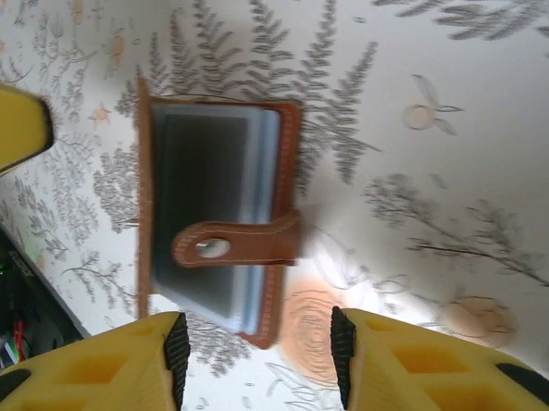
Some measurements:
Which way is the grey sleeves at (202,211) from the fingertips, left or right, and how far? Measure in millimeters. left 24 mm
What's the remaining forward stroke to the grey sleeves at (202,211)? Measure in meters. 0.074 m
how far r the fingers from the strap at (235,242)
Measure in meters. 0.032 m
